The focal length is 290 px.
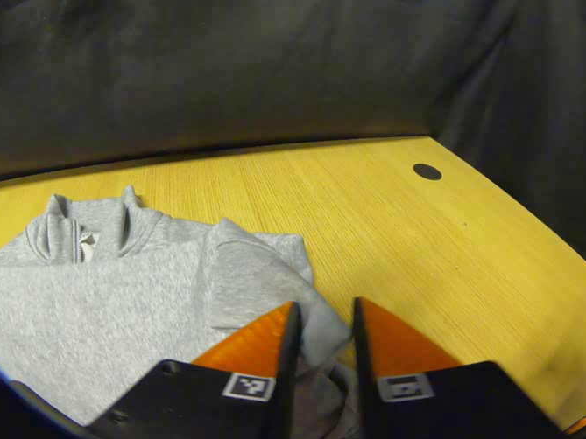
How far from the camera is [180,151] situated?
363mm

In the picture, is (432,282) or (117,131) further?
(117,131)

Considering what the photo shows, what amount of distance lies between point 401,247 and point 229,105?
0.29 m

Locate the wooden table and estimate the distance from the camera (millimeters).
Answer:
[455,253], 279 millimeters

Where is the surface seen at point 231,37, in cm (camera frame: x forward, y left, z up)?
(26.1, 8.3, 24.0)

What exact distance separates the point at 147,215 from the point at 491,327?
14.42 inches

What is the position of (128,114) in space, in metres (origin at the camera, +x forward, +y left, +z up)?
(0.287, 0.215, 0.140)

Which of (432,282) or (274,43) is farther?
(274,43)

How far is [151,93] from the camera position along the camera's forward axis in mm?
279

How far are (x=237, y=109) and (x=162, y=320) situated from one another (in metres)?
0.29

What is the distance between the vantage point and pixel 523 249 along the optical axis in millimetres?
284

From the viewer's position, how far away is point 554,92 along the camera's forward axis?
11.75 inches

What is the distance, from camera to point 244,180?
0.35m

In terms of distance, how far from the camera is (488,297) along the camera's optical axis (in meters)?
0.23

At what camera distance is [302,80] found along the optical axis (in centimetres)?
33.3

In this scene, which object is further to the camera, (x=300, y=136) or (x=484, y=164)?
(x=484, y=164)

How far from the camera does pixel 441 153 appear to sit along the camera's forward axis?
1.536ft

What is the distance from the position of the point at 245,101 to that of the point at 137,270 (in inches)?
10.37

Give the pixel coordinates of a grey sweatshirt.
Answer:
(95, 296)
